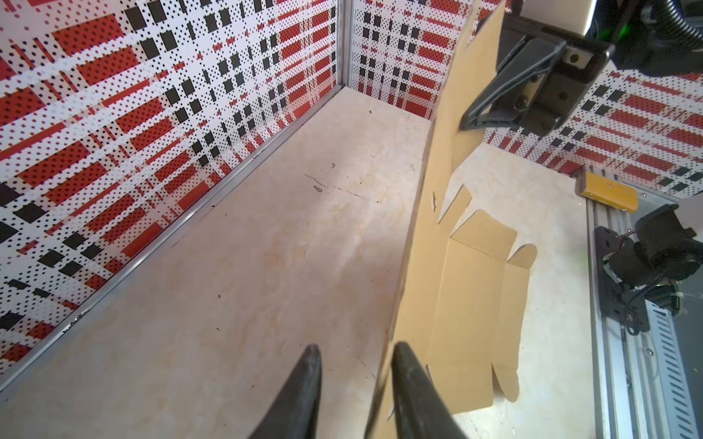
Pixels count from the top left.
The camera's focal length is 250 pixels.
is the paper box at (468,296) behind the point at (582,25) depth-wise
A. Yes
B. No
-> A. Yes
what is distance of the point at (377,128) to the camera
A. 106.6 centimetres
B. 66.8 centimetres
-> B. 66.8 centimetres
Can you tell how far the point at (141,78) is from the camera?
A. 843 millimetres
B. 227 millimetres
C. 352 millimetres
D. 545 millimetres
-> C. 352 millimetres
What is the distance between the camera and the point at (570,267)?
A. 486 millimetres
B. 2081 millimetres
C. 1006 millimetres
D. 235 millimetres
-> A. 486 millimetres
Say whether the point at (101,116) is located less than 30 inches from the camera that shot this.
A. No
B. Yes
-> B. Yes
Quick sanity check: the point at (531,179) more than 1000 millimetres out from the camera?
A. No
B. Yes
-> A. No
